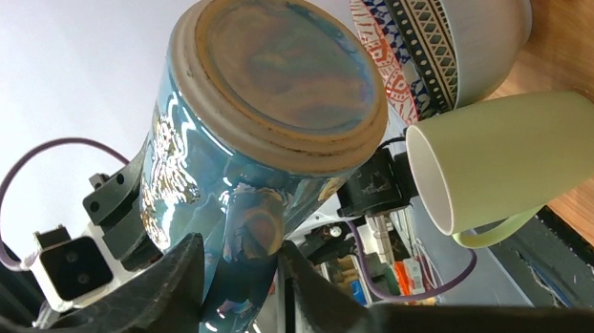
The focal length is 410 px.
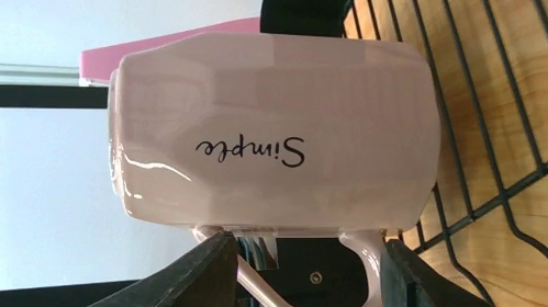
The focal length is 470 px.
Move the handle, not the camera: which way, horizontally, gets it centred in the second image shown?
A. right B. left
B
